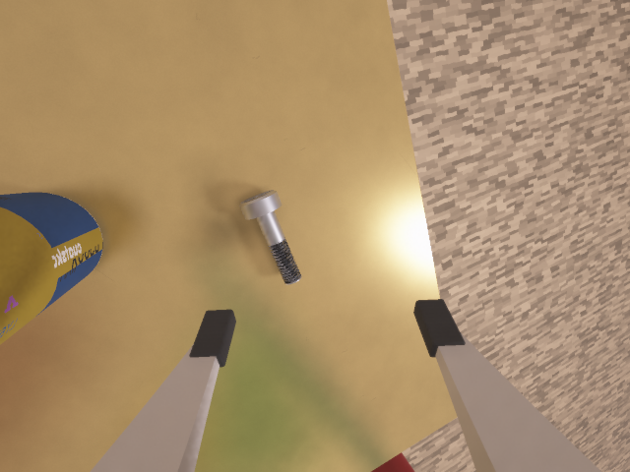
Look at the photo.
Query: So how far away from us is the spot at (x=263, y=442) in this picture?
Result: 0.286m
Query: Say whether the bolt is less than 0.2m from the pincer tips. Yes or no?
Result: Yes
Query: how far the spot at (x=319, y=176) from gripper fingers
Result: 0.163m
Query: The spot at (x=124, y=315) — how far ahead of the fingertips along the approach axis?
Result: 0.077m
